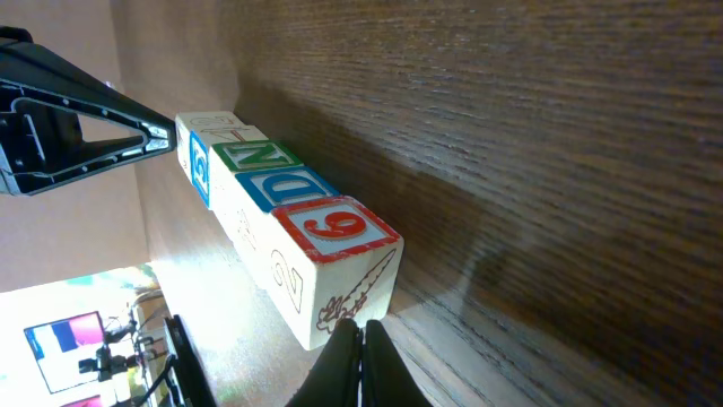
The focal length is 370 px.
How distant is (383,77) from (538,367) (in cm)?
8.2

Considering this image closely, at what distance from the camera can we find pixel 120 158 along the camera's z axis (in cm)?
19.7

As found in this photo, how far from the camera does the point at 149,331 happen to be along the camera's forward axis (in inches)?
75.81

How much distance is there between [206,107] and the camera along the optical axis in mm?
260

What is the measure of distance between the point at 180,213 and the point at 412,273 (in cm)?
37.8

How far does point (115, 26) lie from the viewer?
0.670 m

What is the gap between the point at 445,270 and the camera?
97 millimetres

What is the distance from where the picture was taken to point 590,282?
67mm

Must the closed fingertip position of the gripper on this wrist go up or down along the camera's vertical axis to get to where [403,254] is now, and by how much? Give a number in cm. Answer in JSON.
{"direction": "up", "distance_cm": 1.9}

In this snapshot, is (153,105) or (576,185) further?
(153,105)

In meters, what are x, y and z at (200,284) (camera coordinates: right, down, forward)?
(-0.163, 0.085, 0.378)

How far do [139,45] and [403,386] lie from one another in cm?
56.4

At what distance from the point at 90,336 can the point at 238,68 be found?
242.2cm

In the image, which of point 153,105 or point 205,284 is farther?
point 153,105

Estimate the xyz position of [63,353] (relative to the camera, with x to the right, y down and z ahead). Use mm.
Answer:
(-1583, 811, 1951)

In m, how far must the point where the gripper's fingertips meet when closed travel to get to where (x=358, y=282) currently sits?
0.014

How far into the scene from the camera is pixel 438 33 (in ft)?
0.285

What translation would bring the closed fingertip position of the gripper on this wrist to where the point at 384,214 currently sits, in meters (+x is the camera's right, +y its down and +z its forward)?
(0.008, -0.031, 0.019)

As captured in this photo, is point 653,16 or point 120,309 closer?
point 653,16

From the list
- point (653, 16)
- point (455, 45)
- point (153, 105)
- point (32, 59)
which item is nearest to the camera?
point (653, 16)

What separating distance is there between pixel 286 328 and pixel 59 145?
0.513ft

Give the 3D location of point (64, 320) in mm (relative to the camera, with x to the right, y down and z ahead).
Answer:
(-1559, 628, 1928)

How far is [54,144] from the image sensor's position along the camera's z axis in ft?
0.628

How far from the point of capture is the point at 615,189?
0.204 ft

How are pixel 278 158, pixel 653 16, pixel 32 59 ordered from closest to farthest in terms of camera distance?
1. pixel 653 16
2. pixel 278 158
3. pixel 32 59

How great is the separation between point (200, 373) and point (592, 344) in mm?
521

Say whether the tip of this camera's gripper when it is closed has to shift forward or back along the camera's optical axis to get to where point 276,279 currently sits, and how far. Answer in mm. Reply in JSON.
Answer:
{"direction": "forward", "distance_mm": 18}
